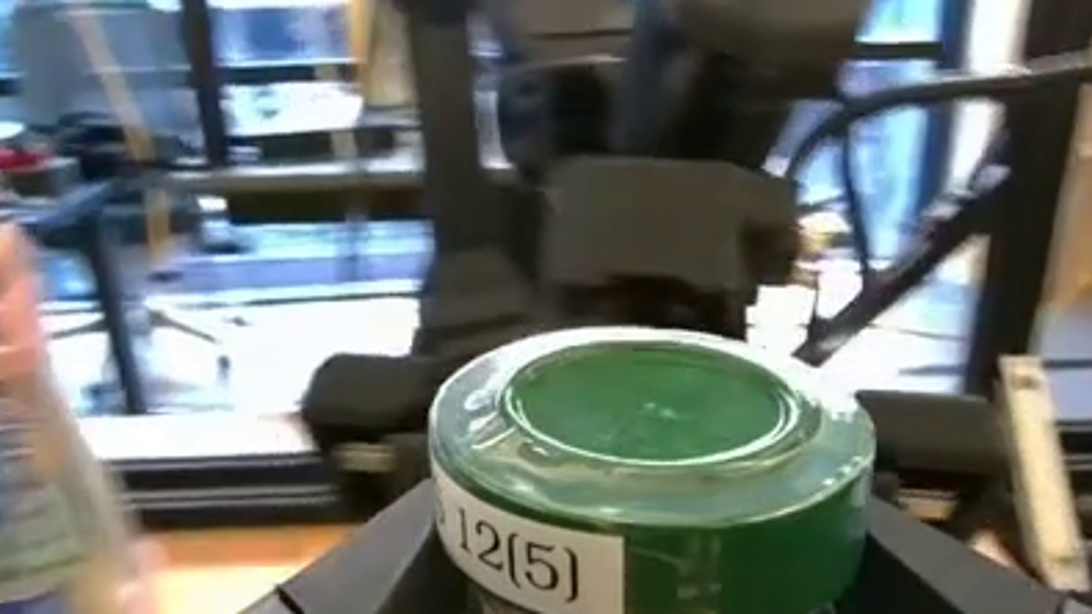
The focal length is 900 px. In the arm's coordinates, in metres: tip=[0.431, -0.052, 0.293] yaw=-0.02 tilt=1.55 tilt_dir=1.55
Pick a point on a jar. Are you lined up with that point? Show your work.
Jar: at (651, 454)
Spot straight below the gripper: (635, 521)
Offset right in the image ≈ -0.002 m
Offset up in the image ≈ -0.022 m, ignoring height (the point only appears above the landing spot because of the viewpoint)
Image right, in the arm's axes = (cos(yaw), sin(yaw)) = (cos(-0.02), sin(-0.02)) = (1.000, -0.020)
Image up, in the arm's axes = (-sin(yaw), cos(yaw)) = (0.020, 1.000)
Move = offset right * image right + offset up * image up = -0.002 * (1.000, -0.020) + (-0.022) * (0.020, 1.000) = (-0.002, -0.022) m
Goal = tip + move = (0.431, -0.052) + (-0.002, -0.022) = (0.429, -0.074) m
Distance to move = sqrt((-0.002)^2 + (-0.022)^2) = 0.022 m
Lined up (within 0.02 m)? 0.022 >= 0.02, so no
